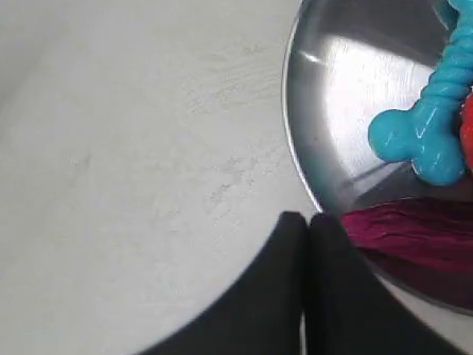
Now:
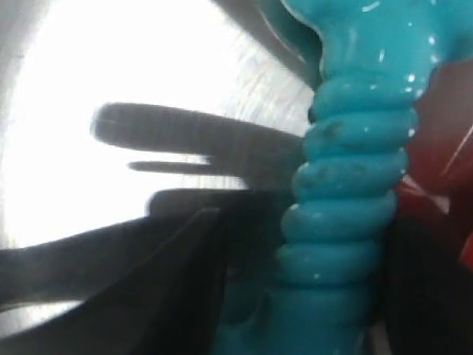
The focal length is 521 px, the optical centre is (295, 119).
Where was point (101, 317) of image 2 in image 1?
on the gripper
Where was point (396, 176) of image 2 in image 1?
out of view
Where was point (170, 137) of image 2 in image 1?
[391, 42]
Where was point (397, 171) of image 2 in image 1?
out of view
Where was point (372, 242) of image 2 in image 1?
[463, 85]
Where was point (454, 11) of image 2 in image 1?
out of view
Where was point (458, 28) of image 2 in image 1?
out of view
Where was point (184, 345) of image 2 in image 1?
on the gripper
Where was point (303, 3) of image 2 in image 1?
out of view
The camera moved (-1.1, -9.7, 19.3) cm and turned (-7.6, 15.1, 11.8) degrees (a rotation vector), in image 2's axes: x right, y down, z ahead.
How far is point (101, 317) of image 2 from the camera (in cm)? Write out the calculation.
Same point in image 1: it moves with the camera, so can't triangulate
Depth ≈ 7.0 cm
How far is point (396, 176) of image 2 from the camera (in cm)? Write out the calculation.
Same point in image 1: out of view, so can't triangulate
Depth ≈ 11.5 cm
